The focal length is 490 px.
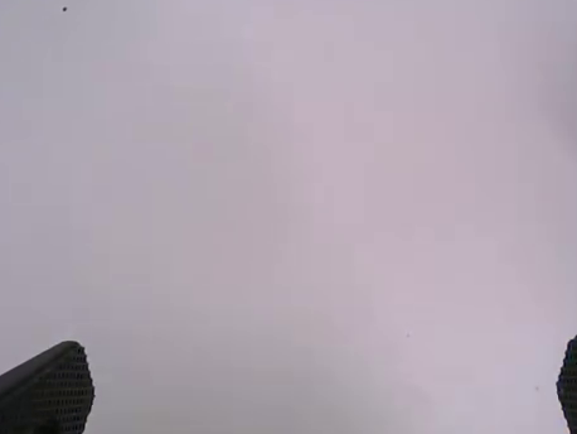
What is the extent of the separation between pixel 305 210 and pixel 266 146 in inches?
1.48

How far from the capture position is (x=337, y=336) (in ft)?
0.696

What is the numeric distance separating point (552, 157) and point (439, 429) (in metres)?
0.138

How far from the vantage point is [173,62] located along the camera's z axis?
0.258m

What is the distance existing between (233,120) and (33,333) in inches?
5.09

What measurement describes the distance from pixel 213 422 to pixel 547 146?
0.653 feet

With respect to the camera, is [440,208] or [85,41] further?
[85,41]

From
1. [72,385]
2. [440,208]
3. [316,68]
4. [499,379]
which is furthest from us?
[316,68]

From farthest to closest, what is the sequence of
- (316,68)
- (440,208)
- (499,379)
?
(316,68), (440,208), (499,379)

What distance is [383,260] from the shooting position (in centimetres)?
22.1

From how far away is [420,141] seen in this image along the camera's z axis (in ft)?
0.780

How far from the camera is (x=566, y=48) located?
9.87 inches

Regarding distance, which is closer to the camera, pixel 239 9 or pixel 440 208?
pixel 440 208

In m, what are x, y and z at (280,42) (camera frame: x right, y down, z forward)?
(-0.004, -0.093, 0.259)

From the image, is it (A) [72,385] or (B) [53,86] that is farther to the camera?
(B) [53,86]

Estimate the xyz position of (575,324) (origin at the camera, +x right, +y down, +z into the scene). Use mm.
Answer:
(125, 47, 208)

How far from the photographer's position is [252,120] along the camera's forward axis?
0.804 feet

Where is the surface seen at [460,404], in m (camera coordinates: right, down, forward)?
(0.071, 0.077, 0.201)

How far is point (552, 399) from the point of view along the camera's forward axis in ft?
0.656

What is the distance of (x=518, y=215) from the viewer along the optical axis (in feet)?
0.735

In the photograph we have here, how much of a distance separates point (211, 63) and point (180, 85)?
0.020m

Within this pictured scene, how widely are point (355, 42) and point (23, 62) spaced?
0.175 metres

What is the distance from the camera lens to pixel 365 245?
223mm
